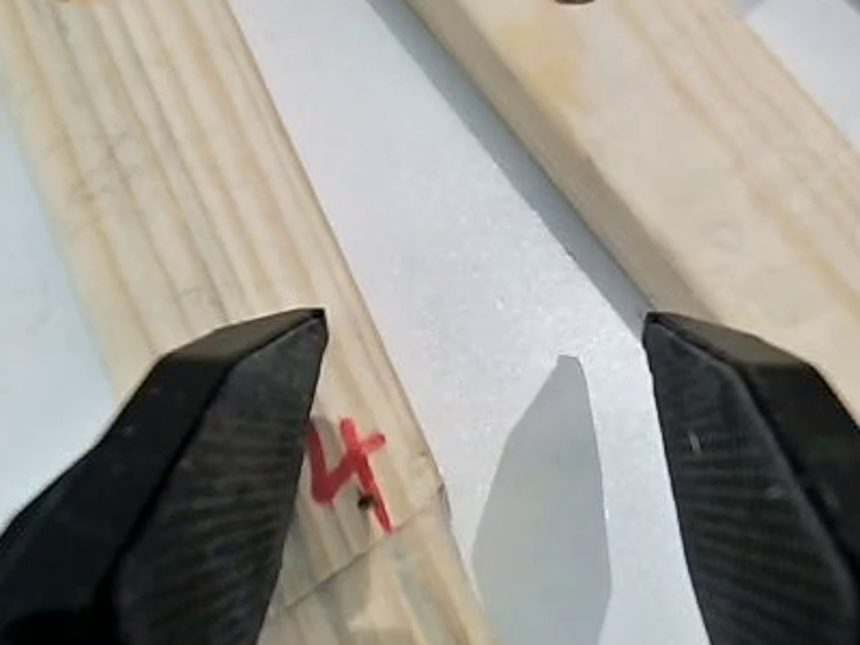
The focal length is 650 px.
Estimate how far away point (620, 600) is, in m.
0.11
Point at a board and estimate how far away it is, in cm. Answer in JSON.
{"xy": [173, 181], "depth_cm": 11.6}
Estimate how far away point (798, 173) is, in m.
0.11
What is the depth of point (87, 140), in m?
0.12
